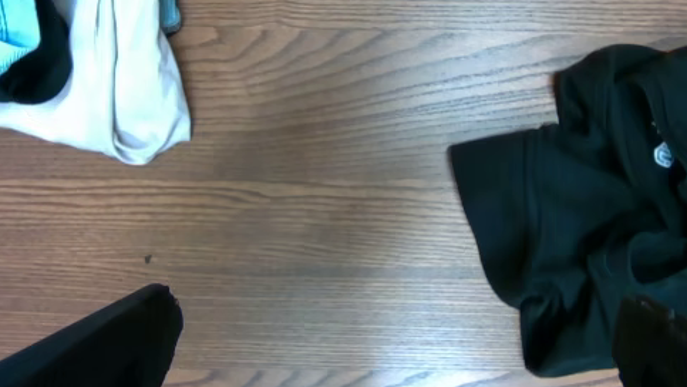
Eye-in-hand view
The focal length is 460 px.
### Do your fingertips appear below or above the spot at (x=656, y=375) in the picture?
above

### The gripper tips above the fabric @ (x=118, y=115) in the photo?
no

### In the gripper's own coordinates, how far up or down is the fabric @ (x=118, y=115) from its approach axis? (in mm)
55 mm down

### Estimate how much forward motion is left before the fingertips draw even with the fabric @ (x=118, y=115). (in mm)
241 mm

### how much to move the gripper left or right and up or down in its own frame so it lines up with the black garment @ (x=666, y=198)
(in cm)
21 cm to the right, 12 cm down

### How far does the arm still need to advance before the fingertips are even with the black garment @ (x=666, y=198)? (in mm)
230 mm

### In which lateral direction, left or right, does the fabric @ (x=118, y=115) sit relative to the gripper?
left

